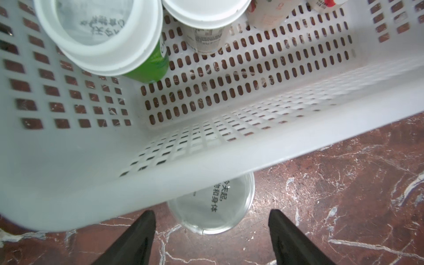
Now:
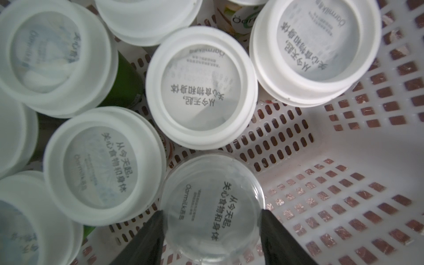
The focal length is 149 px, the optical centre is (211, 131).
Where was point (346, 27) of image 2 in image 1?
out of view
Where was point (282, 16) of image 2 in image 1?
out of view
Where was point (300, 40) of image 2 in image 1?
out of view
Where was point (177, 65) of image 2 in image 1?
out of view
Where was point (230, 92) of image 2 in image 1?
out of view
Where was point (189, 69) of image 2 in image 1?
out of view
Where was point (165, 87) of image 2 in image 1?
out of view
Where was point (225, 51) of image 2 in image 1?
out of view
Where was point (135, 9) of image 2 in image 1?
out of view
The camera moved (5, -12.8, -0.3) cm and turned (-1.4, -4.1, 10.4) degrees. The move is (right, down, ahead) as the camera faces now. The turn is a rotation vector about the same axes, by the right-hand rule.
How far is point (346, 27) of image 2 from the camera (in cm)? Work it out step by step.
Match in image 1: out of view, so can't triangulate
Estimated depth ≈ 8.9 cm
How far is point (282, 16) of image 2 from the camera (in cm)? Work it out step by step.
Match in image 1: out of view, so can't triangulate
Estimated depth ≈ 9.1 cm
